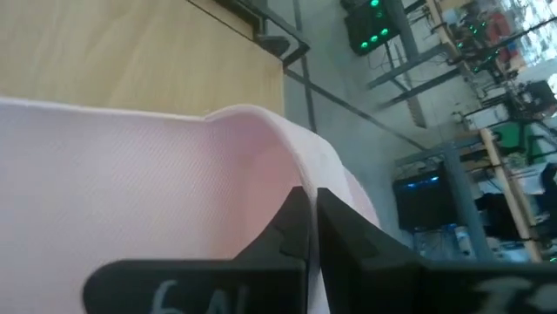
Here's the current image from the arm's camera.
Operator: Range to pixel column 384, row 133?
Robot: 312.2 centimetres.
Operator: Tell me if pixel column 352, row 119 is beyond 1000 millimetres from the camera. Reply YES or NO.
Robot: YES.
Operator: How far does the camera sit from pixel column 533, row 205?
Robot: 240.4 centimetres.
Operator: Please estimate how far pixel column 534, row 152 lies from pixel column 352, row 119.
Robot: 159.9 centimetres.
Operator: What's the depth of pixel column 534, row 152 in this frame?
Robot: 248.5 centimetres.
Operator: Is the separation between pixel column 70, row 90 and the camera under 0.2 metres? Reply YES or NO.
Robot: NO.
